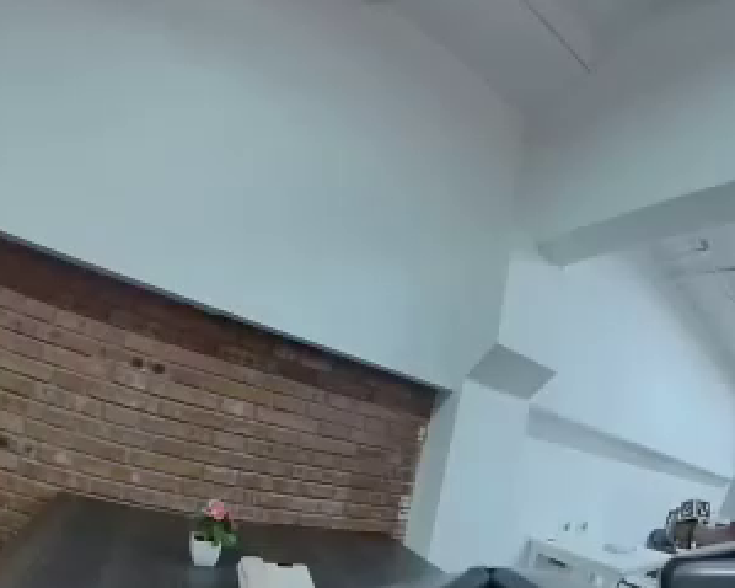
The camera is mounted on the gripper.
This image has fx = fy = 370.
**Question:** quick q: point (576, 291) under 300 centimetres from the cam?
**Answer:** yes

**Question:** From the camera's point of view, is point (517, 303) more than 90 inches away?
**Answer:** no

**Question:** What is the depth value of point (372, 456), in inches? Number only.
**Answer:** 55.7

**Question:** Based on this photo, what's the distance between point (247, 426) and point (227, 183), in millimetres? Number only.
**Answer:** 813

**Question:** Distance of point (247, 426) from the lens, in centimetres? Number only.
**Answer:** 126.8

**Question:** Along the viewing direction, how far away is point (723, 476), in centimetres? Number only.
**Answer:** 269.9

